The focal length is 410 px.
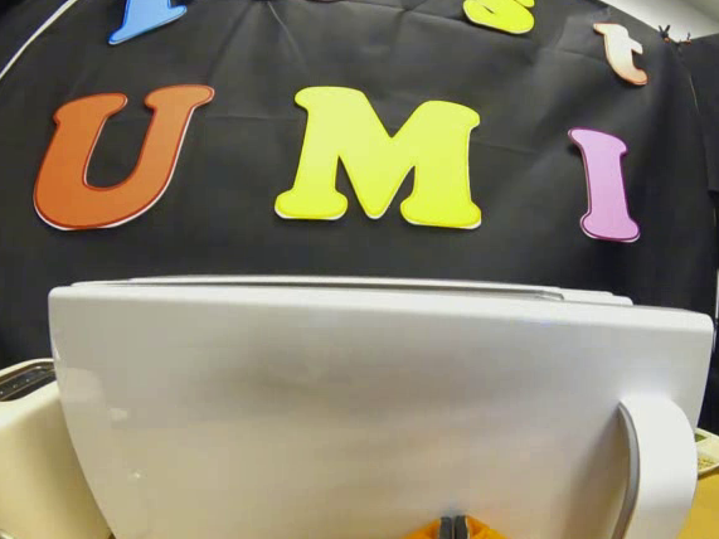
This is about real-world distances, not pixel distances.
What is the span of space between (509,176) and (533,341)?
690mm

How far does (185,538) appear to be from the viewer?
0.473ft

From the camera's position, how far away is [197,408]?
0.14 metres

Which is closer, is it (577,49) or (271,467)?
(271,467)

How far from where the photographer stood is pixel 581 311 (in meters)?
0.12

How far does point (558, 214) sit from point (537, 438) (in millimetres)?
724

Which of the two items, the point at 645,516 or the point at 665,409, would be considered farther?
the point at 665,409

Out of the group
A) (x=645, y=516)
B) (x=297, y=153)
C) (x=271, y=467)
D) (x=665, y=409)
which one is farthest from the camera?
(x=297, y=153)

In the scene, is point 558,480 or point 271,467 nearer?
point 558,480

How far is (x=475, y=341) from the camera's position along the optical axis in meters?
0.12

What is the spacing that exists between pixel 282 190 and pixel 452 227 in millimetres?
300

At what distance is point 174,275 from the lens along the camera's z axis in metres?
0.59

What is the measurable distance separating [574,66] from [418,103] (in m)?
0.47

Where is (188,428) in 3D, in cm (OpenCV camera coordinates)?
(-7.3, 6.6, 14.1)

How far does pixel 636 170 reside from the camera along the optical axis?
2.572 feet

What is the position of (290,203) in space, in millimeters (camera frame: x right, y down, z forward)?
(-116, -124, 647)

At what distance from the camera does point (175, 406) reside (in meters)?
0.14

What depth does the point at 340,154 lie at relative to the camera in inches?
26.57

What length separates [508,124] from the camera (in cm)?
74.7

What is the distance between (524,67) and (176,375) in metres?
0.96

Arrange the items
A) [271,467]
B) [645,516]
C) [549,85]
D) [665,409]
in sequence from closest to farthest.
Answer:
[645,516] < [665,409] < [271,467] < [549,85]

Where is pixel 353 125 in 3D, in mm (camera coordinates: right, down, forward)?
(-25, -294, 687)

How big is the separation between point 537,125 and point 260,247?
0.62 meters
